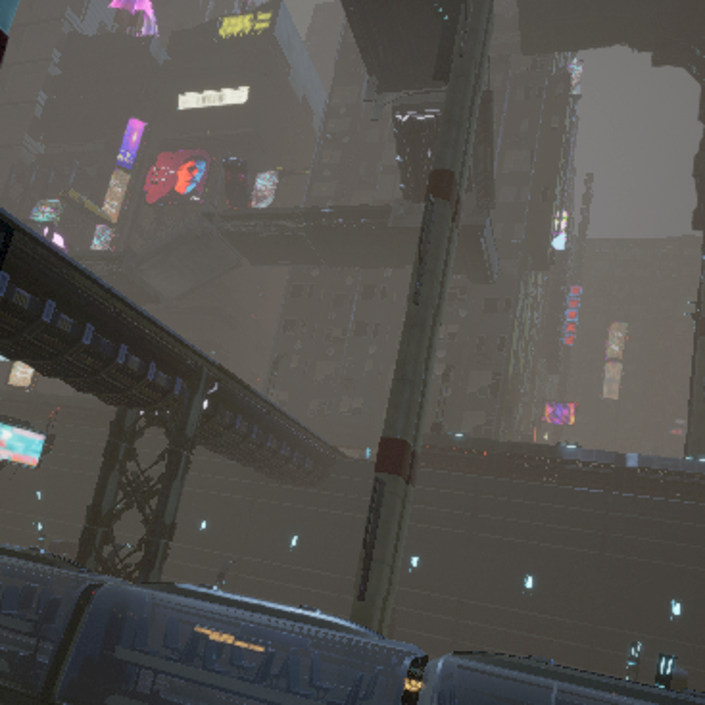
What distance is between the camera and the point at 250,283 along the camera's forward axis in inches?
2372

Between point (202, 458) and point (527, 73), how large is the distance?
130ft

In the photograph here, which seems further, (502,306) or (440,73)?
(502,306)

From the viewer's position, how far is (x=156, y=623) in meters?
32.1

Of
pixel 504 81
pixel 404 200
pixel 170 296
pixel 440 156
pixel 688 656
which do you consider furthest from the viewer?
pixel 504 81

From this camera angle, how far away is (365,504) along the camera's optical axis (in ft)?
101

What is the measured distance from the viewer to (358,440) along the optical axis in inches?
1757

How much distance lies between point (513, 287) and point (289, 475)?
79.7ft

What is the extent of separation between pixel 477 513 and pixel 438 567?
322cm

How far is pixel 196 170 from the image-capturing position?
57188 mm

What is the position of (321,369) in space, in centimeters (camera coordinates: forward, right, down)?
(4810, -237, 164)

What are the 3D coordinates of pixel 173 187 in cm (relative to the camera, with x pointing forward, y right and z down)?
(5734, -1564, -1393)

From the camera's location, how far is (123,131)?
225 feet

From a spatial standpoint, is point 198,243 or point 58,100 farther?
point 58,100

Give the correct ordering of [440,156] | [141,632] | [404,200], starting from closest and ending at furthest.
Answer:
[141,632]
[440,156]
[404,200]

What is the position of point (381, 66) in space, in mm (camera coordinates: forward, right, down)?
(31245, 1375, -12987)

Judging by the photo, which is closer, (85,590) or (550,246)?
(85,590)

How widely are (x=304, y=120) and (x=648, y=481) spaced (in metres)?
54.7

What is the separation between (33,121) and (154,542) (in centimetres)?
7605

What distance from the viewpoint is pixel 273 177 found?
2512 inches

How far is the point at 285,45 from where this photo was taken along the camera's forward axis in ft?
214

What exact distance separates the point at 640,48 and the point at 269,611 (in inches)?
1677

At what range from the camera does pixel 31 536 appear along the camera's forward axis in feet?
121
